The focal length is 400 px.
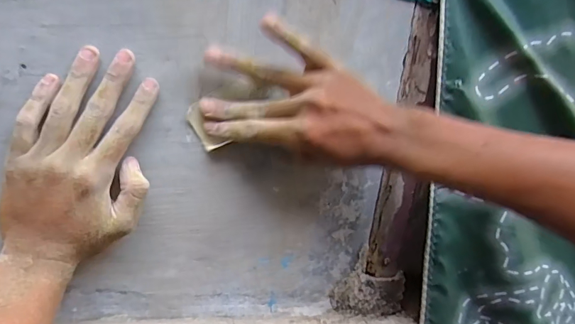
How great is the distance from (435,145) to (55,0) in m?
0.303

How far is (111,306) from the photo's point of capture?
35.3 cm

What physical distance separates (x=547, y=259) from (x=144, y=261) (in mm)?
417

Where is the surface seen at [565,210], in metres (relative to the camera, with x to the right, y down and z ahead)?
(0.180, 0.031, 0.268)

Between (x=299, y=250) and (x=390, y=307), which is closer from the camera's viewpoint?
(x=299, y=250)

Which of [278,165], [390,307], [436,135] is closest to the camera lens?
[436,135]

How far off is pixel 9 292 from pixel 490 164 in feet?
1.108

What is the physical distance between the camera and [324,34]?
1.131 feet

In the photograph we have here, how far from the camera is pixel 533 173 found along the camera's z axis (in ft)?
0.896

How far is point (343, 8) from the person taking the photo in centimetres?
34.5

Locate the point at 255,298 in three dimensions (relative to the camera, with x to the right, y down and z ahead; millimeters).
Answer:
(-32, 133, 392)

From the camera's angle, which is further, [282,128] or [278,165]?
[278,165]

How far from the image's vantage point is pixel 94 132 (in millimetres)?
290

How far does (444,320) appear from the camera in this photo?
16.55 inches

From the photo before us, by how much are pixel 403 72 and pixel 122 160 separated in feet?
0.866

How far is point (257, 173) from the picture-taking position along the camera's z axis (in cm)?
35.6

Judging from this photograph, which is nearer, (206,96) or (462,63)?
(206,96)

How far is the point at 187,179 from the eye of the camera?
1.117ft

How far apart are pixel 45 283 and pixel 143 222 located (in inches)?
3.49

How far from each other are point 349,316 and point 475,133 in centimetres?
23.3

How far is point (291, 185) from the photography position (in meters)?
0.366

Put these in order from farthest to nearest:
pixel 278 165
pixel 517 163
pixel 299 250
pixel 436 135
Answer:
pixel 299 250, pixel 278 165, pixel 436 135, pixel 517 163

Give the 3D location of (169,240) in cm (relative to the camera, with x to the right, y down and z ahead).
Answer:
(-10.5, 6.9, 34.8)
